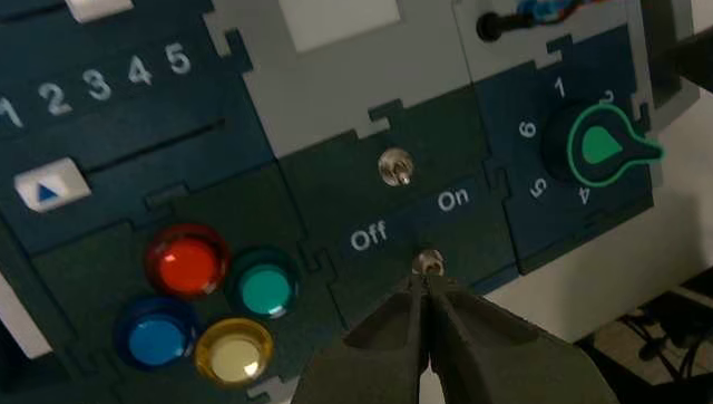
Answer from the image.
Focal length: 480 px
depth to the point at (696, 224)	41 cm
the top switch at (397, 167)-the point at (194, 54) closer to camera	the point at (194, 54)
farthest of the point at (692, 272) and the point at (514, 188)	the point at (692, 272)
Euclidean distance the top switch at (397, 167) to the point at (692, 272)	36 cm
